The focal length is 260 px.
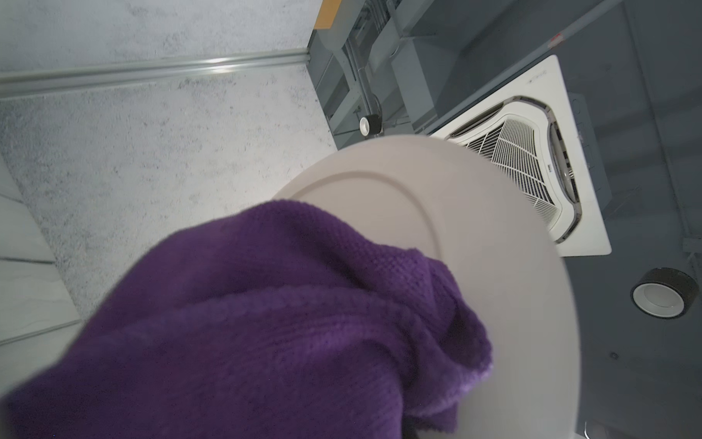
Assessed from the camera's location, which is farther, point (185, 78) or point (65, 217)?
point (185, 78)

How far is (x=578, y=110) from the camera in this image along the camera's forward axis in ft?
3.63

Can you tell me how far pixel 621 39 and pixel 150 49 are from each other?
1.98 meters

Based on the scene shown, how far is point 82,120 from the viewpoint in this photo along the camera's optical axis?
1.928 feet

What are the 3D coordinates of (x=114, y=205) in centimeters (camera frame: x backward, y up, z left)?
(-59.9, 3.0, 54.3)

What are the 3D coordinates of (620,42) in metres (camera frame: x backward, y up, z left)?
(-1.298, 0.825, -1.336)

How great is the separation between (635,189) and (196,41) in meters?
2.06

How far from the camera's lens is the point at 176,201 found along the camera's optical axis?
2.101ft

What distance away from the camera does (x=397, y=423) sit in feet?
0.20

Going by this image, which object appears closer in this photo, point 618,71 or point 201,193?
point 201,193

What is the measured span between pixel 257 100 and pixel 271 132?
0.288ft

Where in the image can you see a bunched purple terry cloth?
(255, 327)

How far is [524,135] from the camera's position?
120.6 cm

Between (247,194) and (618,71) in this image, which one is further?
(618,71)

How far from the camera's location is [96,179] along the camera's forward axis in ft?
1.94

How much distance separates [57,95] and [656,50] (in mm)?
2212

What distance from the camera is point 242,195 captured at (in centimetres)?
69.4

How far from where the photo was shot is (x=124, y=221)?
0.60 m
